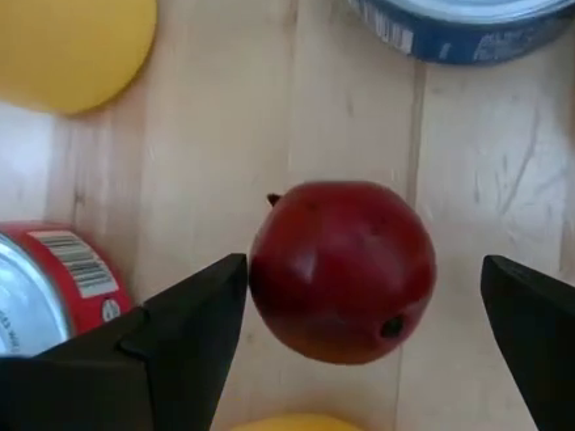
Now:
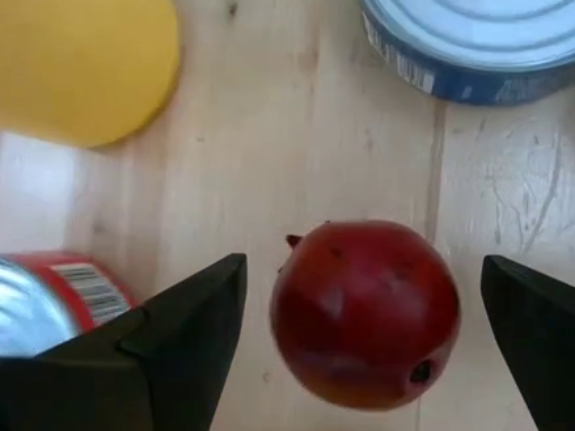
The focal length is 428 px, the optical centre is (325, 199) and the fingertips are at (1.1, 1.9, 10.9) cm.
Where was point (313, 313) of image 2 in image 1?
[291, 271]
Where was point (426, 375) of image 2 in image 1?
[398, 328]
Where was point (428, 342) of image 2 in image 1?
[402, 298]
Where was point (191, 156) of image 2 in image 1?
[170, 122]
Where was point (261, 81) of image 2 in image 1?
[240, 45]
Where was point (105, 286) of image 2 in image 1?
[86, 252]
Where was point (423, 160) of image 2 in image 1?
[403, 120]
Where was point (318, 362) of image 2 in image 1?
[295, 318]
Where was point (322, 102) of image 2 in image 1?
[302, 65]
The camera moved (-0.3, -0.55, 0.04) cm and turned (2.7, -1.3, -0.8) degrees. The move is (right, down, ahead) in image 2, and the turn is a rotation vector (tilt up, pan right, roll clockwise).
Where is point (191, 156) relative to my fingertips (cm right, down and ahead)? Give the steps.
In image 1: (170, 122)
Lens distortion: small
Corrected for the turn = (170, 122) rotated by (-2.7, 1.3, 0.8) degrees = (183, 141)
Shift in y = 141 - 156 = -15 px
Pixels from centre = 141 - 199 = -58 px
Depth = (focal length * move down - pixels from centre * move ahead) / shift = (428 * (-0.55) - (-58) * 0.04) / (-15) = (-235.4 - (-2.32)) / (-15) = -233.08 / (-15) = 15.5 cm
Right of the camera = (x - centre x) * depth / focal length = (191 - 325) * 15.5 / 428 = -4.9 cm
Down from the camera = (y - centre y) * depth / focal length = (156 - 199) * 15.5 / 428 = -1.6 cm
From the fingertips = (right, down, depth) - fingertips = (-4.9, -1.6, 15.5) - (1.1, 1.9, 10.9) = (-6.0, -3.5, 4.6) cm
Would closing now pinch that exact spot? no
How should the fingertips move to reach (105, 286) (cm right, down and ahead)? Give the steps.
In image 1: (86, 252)
Lens distortion: small
Corrected for the turn = (86, 252) rotated by (-2.7, 1.3, 0.8) degrees = (96, 269)
Shift in y = 269 - 286 = -17 px
Pixels from centre = 269 - 199 = 70 px
Depth = (focal length * move down - pixels from centre * move ahead) / shift = (428 * (-0.55) - 70 * 0.04) / (-17) = (-235.4 - 2.8) / (-17) = -238.2 / (-17) = 14.0 cm
Right of the camera = (x - centre x) * depth / focal length = (105 - 325) * 14.0 / 428 = -7.2 cm
Down from the camera = (y - centre y) * depth / focal length = (286 - 199) * 14.0 / 428 = 2.8 cm
From the fingertips = (right, down, depth) - fingertips = (-7.2, 2.8, 14.0) - (1.1, 1.9, 10.9) = (-8.3, 0.9, 3.1) cm
Would closing now pinch that exact spot? no
